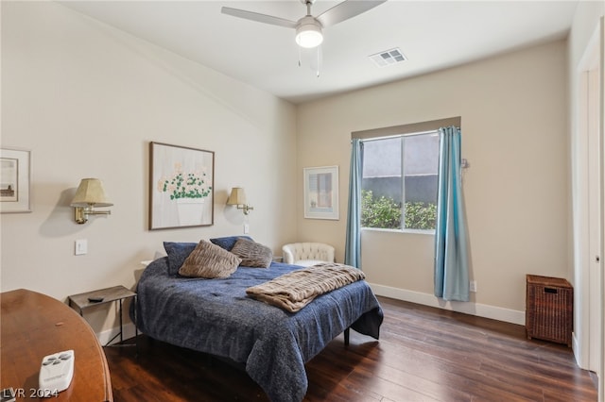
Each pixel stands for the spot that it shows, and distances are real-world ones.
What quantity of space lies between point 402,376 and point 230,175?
295 centimetres

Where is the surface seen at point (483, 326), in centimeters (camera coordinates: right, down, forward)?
(197, 137, 322)

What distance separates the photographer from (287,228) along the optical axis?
16.1 feet

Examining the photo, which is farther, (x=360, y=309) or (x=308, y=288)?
(x=360, y=309)

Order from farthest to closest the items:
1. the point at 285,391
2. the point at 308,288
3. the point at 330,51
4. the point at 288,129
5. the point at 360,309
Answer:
the point at 288,129, the point at 330,51, the point at 360,309, the point at 308,288, the point at 285,391

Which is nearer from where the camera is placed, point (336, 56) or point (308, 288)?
point (308, 288)

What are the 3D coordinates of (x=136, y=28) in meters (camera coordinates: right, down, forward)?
(-1.59, -1.66, 2.85)

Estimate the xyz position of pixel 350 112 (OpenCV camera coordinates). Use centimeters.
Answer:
(73, -135, 455)

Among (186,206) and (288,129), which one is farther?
(288,129)

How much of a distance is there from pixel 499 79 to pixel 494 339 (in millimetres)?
2820

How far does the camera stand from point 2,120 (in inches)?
87.2

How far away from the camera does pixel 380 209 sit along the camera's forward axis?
14.3 feet

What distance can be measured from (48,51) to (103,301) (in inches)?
83.2

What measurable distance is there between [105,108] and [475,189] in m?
4.06

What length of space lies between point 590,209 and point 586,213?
4 centimetres

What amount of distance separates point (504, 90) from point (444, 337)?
280 centimetres

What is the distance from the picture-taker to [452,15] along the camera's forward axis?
263 centimetres

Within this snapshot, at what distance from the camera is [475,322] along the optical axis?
11.0 feet

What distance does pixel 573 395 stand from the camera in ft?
6.82

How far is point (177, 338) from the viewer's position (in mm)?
2348

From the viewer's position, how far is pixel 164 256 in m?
3.23

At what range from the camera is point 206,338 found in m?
2.13

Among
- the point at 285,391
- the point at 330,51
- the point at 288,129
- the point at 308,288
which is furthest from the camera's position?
the point at 288,129
